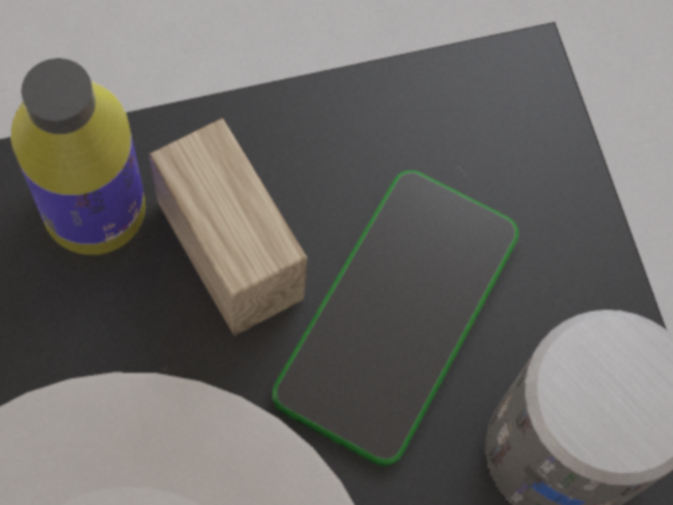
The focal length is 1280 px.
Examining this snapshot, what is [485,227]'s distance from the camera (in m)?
0.659

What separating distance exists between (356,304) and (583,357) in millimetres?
145

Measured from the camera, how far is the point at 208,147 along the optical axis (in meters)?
0.610

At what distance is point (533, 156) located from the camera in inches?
26.93

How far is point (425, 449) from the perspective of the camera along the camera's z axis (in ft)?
2.045

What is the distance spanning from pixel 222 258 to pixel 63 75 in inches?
4.32

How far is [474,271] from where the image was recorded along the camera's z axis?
650 mm

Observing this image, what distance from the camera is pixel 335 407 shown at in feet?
2.034

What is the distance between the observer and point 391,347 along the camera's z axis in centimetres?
63.3

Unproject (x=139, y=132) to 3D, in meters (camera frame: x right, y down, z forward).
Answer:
(-0.104, -0.063, 0.677)

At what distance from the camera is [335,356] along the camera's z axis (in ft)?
2.065

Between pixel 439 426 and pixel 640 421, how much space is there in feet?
0.429

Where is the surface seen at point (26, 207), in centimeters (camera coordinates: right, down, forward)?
(-16.0, -2.3, 65.9)
